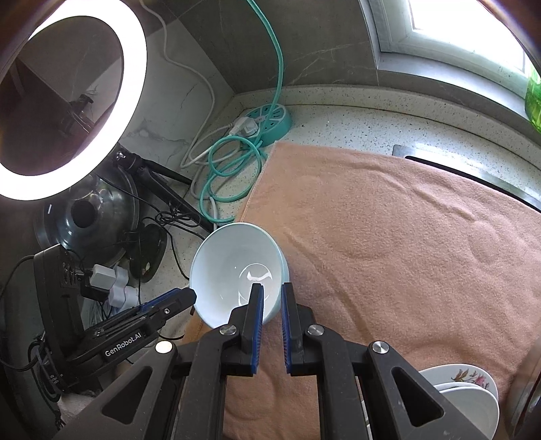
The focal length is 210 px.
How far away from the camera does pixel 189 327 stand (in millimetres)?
252

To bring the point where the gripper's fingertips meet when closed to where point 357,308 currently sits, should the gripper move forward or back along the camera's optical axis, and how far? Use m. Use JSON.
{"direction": "forward", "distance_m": 0.055}

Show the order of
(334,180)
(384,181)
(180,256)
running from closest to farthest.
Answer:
(384,181), (334,180), (180,256)

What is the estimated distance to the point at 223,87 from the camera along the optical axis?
16.14 inches

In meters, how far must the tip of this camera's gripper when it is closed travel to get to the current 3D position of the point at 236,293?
0.102

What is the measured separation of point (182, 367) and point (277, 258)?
139mm

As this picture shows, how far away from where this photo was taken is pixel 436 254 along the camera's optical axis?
6.60 inches

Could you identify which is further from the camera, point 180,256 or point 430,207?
point 180,256

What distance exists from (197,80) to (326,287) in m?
0.474

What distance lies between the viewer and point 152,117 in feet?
1.004

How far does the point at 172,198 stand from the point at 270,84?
1.073ft

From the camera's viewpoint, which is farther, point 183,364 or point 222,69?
point 222,69

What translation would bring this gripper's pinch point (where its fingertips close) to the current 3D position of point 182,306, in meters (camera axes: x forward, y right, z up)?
(0.049, -0.086, -0.031)

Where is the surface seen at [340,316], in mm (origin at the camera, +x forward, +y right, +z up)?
(189, 68, -80)

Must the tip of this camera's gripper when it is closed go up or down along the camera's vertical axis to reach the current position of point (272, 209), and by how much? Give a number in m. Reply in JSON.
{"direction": "up", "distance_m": 0.069}

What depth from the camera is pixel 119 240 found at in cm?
41.9

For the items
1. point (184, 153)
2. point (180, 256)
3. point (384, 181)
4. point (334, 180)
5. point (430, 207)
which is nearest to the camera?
point (430, 207)

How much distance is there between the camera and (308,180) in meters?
0.265

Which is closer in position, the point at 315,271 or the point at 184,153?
the point at 315,271

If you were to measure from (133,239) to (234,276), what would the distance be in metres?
0.341

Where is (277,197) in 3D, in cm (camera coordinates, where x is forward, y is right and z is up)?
(27.2, 0.6, 4.9)

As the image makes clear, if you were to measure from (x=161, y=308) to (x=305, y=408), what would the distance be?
0.177 meters

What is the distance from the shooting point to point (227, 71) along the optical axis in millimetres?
374

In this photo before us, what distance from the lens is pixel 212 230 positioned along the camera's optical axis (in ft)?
1.108

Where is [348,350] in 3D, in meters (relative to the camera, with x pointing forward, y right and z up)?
(0.069, 0.030, -0.045)

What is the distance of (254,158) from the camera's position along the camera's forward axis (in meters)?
0.376

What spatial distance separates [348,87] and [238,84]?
265 millimetres
